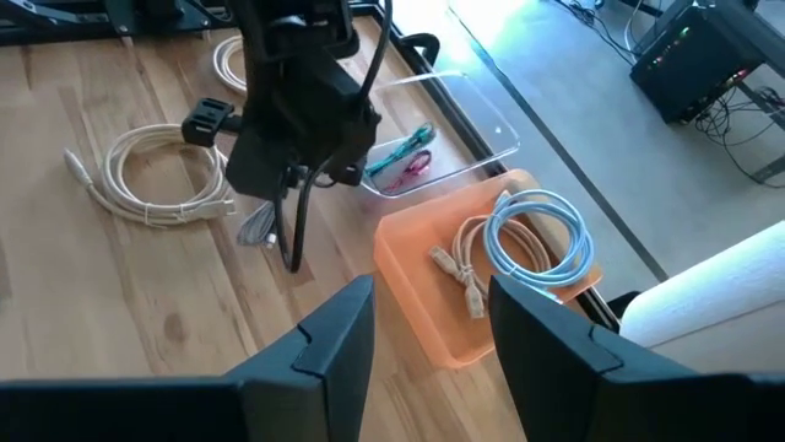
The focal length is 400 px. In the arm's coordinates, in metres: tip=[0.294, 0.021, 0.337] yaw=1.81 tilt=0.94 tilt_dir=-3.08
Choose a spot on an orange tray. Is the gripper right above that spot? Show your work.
Orange tray: at (421, 227)
Going straight down, the gripper lands at: (328, 418)
Gap right in the picture ≈ 0.104 m
Gap up in the picture ≈ 0.242 m
Picture right, in the arm's axes = (cos(yaw), sin(yaw)) = (cos(1.81), sin(1.81)) = (-0.237, 0.972)
Picture up, in the arm's axes = (-sin(yaw), cos(yaw)) = (-0.972, -0.237)
Move = gap right × picture right + gap up × picture up = 0.104 × (-0.237, 0.972) + 0.242 × (-0.972, -0.237) = (-0.260, 0.044) m
Goal = tip + move = (0.294, 0.021) + (-0.260, 0.044) = (0.034, 0.065) m
Length of the move = √((-0.260)² + 0.044²) = 0.264 m
Lined up (within 0.02 m)? 0.264 ≥ 0.02, so no
